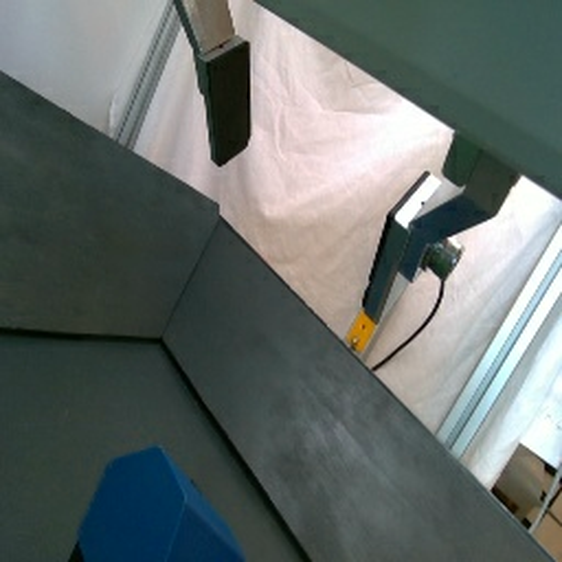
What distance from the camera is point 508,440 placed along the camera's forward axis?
18.40 inches

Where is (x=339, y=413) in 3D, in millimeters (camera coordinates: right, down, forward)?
(87, 132, 463)

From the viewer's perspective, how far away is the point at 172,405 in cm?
43.6

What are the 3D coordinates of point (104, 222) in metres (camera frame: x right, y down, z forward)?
(-0.223, -0.060, 0.449)

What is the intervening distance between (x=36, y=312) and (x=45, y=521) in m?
0.184

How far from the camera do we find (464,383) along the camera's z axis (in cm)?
52.3

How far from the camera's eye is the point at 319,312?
2.106 ft

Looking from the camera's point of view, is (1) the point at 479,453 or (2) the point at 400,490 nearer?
(2) the point at 400,490

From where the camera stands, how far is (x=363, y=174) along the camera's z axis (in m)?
0.623

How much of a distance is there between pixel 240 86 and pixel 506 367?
1.615 ft

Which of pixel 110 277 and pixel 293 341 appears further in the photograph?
pixel 293 341

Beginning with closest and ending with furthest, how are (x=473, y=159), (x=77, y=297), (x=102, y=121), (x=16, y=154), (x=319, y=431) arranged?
(x=473, y=159) → (x=16, y=154) → (x=77, y=297) → (x=319, y=431) → (x=102, y=121)

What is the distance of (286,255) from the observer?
67.4 cm

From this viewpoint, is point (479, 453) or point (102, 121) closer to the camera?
point (479, 453)

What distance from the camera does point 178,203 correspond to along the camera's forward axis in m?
0.573

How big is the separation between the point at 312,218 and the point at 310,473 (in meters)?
0.359

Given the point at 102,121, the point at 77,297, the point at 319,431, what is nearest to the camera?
the point at 77,297

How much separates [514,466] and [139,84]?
2517mm

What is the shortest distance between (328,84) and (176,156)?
0.410 m

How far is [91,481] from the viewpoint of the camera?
0.291 m

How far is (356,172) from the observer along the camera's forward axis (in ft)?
2.077

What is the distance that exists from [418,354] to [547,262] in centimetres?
20.2

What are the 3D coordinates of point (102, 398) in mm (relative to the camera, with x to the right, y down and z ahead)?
(-185, 93, 368)
